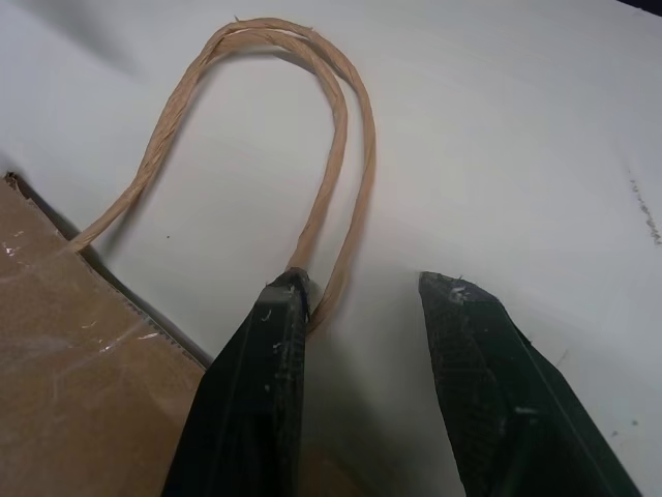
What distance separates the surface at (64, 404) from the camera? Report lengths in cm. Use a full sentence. The surface at (64, 404) lies at roughly 10.4 cm from the camera.
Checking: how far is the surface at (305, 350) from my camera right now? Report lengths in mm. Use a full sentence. Relative to the camera, the surface at (305, 350) sits at a depth of 105 mm.
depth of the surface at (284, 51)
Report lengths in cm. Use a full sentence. Relative to the camera, the surface at (284, 51) sits at a depth of 12.7 cm.
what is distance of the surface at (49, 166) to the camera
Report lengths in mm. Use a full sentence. In camera coordinates, the surface at (49, 166) has a depth of 146 mm.
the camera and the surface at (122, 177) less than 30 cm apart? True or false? true
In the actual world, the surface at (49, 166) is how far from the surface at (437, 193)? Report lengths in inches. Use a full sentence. Measured point to point, the surface at (49, 166) and the surface at (437, 193) are 5.3 in apart.
